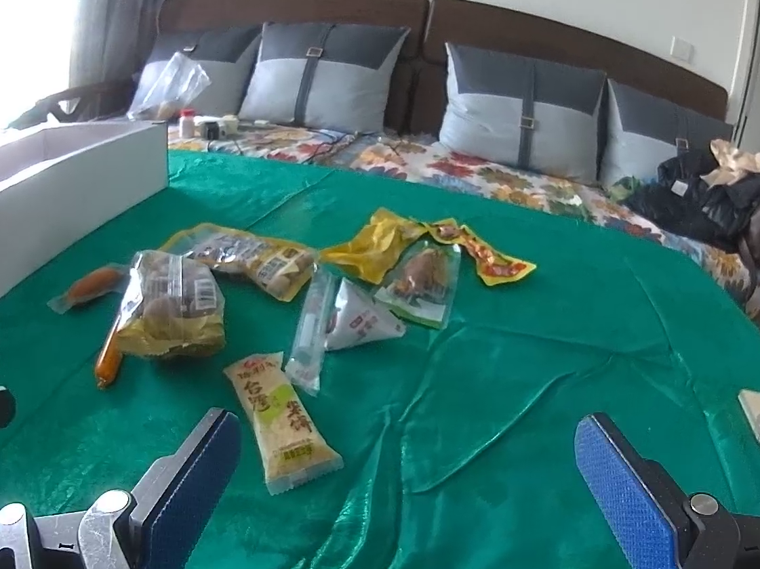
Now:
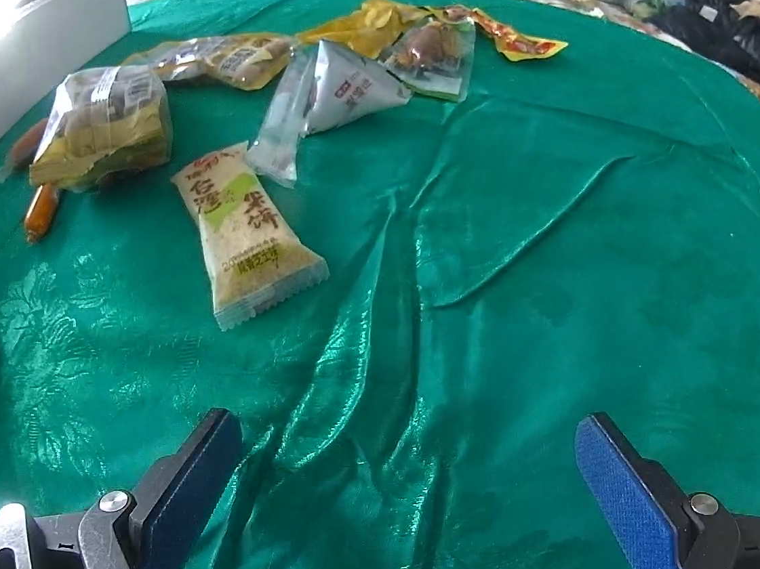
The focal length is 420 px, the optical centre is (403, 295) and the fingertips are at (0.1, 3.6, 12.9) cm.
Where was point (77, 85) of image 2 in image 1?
[150, 269]
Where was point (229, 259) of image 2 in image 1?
[277, 448]
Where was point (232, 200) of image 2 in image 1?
[278, 405]
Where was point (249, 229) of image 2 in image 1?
[291, 429]
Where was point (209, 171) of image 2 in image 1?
[257, 374]
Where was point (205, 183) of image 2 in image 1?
[254, 385]
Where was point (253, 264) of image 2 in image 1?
[294, 455]
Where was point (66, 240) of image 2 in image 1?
[134, 395]
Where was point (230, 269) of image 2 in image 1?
[278, 456]
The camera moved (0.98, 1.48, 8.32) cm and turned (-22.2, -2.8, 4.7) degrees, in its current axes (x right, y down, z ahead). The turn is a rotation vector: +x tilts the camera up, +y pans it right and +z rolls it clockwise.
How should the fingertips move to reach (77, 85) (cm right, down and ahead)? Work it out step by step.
Match in image 1: (150, 269)
Lens distortion: too large to triangulate
Estimated depth ≈ 15.3 cm
Right of the camera ≈ -17.6 cm
Down from the camera ≈ -11.4 cm
From the fingertips = (right, down, depth) − fingertips = (-17.6, -11.4, 15.3) − (0.1, 3.6, 12.9) = (-17.7, -15.0, 2.4) cm
Is that point where the fingertips would close? no
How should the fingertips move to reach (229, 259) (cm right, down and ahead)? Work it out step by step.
Match in image 1: (277, 448)
Lens distortion: significant, but it mostly cancels in the depth
With the camera's turn undone = (277, 448) rotated by (22.2, 2.8, -4.7) degrees = (312, 286)
Parallax in x = 312 − 229 = 83 px
Pixels from centre = 312 − 403 = -91 px
Depth = (focal length × move right − pixels from centre × move ahead) ÷ parallax = (420 × 0.98 − (-91) × 8.32) ÷ 83 = (411.6 − (-757.12)) ÷ 83 = 1168.72 ÷ 83 = 14.1 cm
Right of the camera ≈ -6.2 cm
Down from the camera ≈ -1.3 cm
From the fingertips = (right, down, depth) − fingertips = (-6.2, -1.3, 14.1) − (0.1, 3.6, 12.9) = (-6.3, -4.9, 1.2) cm
Is that point where the fingertips would close? no
